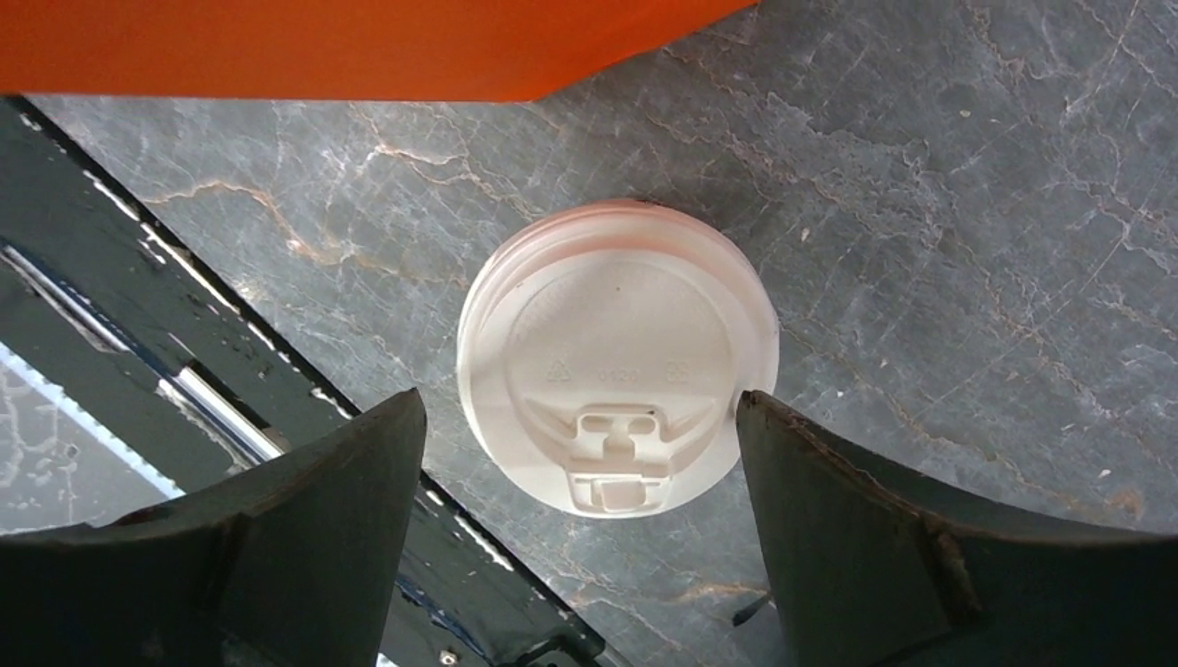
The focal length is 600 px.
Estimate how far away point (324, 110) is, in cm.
26.1
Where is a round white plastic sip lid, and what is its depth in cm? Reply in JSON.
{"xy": [620, 320], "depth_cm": 14.8}
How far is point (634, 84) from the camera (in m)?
0.24
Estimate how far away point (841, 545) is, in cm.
9.0
